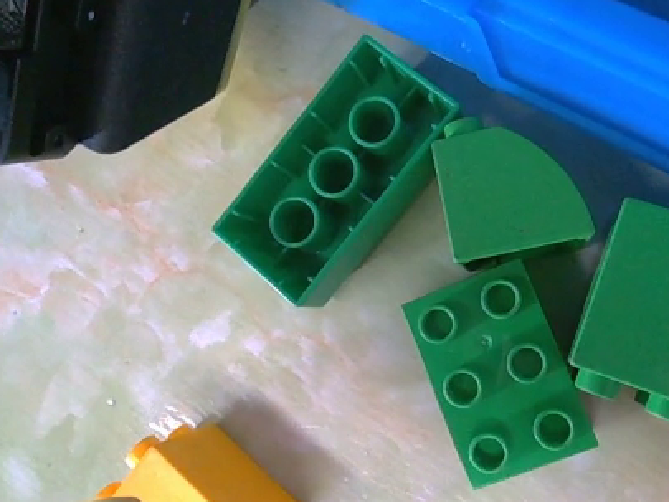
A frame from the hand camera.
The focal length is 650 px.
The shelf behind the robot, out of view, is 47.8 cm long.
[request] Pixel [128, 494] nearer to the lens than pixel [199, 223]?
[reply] Yes
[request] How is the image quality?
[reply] The scene is well lit, but the image looks a little soft.
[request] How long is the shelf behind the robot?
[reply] 47.8 cm
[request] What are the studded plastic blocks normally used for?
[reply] Building toy structures
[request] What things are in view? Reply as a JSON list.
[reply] ["green toy bricks", "yellow-orange toy brick", "blue plastic object", "black gripper part", "marbled surface"]
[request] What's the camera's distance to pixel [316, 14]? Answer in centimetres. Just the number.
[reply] 19.3
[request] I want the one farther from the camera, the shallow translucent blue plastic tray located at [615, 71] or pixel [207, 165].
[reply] pixel [207, 165]
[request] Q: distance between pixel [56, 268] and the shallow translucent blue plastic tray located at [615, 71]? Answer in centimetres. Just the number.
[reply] 17.4
